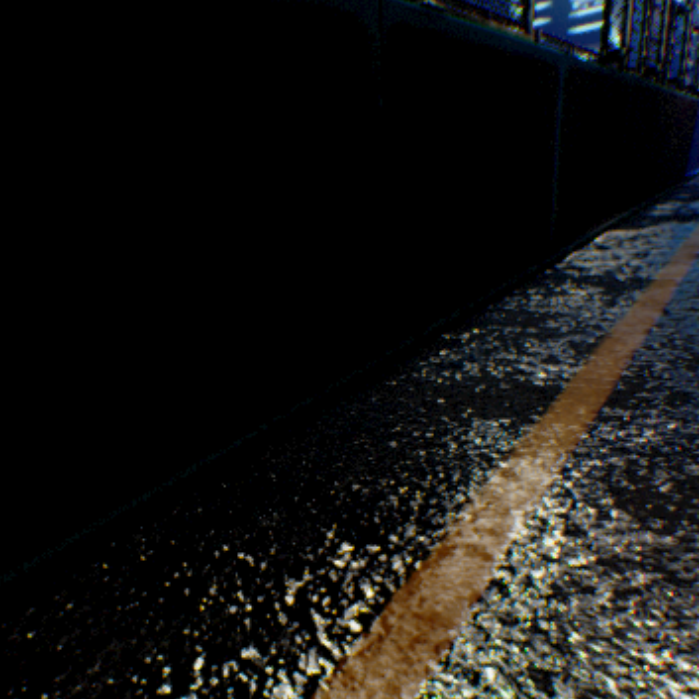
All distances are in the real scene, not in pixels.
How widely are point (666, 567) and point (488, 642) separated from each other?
0.42 meters

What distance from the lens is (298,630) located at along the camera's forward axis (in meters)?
1.07

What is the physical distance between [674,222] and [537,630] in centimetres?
653

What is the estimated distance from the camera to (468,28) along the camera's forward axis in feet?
11.3

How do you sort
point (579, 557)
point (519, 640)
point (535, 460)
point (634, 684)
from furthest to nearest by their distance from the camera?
point (535, 460)
point (579, 557)
point (519, 640)
point (634, 684)

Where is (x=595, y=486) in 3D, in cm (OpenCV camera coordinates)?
(56, 34, 158)

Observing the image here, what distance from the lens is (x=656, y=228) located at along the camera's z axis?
6502 mm

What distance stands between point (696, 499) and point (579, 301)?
7.38 feet

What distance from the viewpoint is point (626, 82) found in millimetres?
7243

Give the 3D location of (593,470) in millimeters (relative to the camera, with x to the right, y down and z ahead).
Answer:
(586, 315, 1668)

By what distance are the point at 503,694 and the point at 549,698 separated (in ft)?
0.20

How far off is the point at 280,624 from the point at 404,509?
493 mm

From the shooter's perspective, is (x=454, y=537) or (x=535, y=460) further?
(x=535, y=460)

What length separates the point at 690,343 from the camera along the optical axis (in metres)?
2.73

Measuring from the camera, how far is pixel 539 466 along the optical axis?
1.70m

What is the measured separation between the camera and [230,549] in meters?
1.34

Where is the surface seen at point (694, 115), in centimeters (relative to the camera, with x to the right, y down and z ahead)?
(603, -403, 1352)

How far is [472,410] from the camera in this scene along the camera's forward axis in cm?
212

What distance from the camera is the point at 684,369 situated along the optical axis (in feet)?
7.94

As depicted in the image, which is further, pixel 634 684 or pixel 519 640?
pixel 519 640

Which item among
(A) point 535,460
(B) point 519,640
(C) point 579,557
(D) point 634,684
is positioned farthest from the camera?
(A) point 535,460

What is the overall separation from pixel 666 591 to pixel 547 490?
0.41 metres
